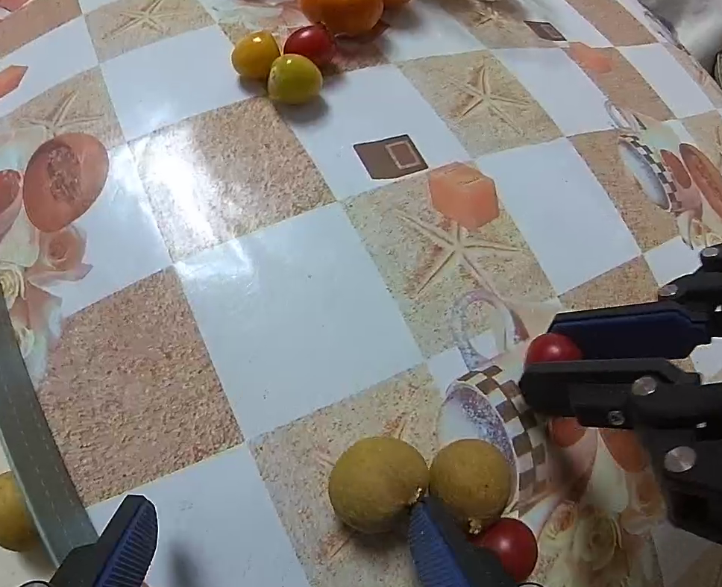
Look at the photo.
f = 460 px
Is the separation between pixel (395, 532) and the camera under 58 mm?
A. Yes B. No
B
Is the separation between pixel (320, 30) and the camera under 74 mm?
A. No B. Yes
A
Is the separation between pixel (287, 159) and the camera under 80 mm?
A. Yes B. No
B
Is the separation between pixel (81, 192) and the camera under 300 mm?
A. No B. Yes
B
